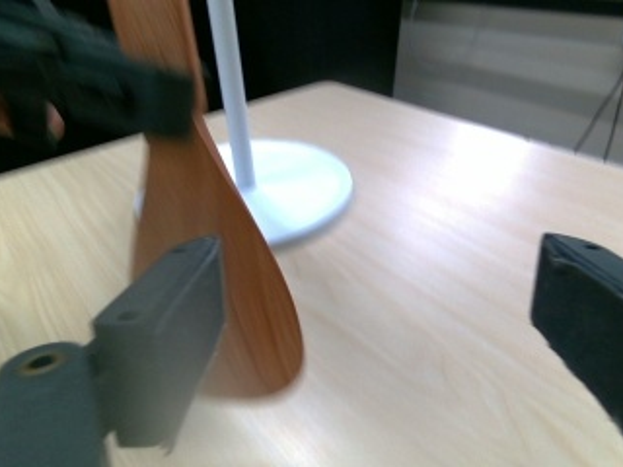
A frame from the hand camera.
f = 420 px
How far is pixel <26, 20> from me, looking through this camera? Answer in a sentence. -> The camera is separated from pixel <26, 20> by 6.2 inches.
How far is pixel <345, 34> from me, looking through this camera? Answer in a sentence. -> The camera is separated from pixel <345, 34> by 51.1 inches.
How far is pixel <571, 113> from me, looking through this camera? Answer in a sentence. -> The camera is separated from pixel <571, 113> by 49.7 inches.
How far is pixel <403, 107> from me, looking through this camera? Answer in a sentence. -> The camera is separated from pixel <403, 107> by 24.0 inches.
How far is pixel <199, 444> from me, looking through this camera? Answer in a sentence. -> The camera is separated from pixel <199, 444> by 8.7 inches.
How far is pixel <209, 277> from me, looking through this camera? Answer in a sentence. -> The camera is separated from pixel <209, 277> by 3.5 inches.
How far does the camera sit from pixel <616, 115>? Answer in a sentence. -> The z-distance from the camera to pixel <616, 115> is 46.8 inches.
